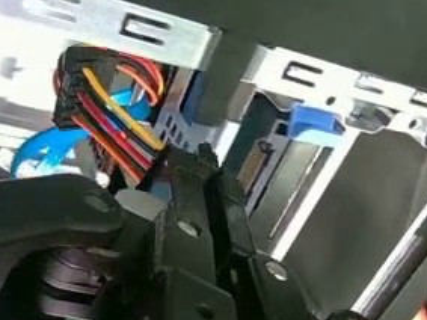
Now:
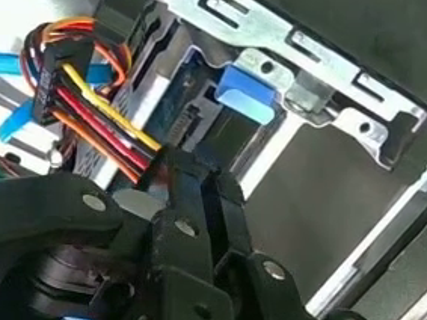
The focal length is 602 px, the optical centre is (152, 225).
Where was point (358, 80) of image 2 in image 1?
[414, 98]
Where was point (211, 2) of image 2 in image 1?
[291, 71]
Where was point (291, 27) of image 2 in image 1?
[359, 74]
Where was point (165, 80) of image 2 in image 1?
[236, 125]
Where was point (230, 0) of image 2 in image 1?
[307, 67]
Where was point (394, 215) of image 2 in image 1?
out of view
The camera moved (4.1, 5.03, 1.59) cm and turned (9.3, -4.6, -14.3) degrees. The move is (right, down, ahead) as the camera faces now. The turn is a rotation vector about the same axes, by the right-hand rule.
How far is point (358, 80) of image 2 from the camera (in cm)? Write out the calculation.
Same point in image 1: (414, 98)
Lens distortion: small
Without the rotation = (414, 98) rotated by (-9.3, 4.6, 14.3) degrees = (482, 270)
Disparity in y = 270 - 80 = 190 px
Pixels from centre = 270 - 225 = 45 px
Depth = (focal length * move down - pixels from centre * move ahead) / disparity = (602 * 5.03 - 45 * 1.59) / 190 = (3028.06 - 71.55) / 190 = 2956.51 / 190 = 15.6 cm
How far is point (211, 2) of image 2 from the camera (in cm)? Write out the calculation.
Same point in image 1: (291, 71)
Lens distortion: small
Without the rotation = (291, 71) rotated by (-9.3, 4.6, 14.3) degrees = (361, 213)
Disparity in y = 213 - 2 = 211 px
Pixels from centre = 213 - 225 = -12 px
Depth = (focal length * move down - pixels from centre * move ahead) / disparity = (602 * 5.03 - (-12) * 1.59) / 211 = (3028.06 - (-19.08)) / 211 = 3047.14 / 211 = 14.4 cm
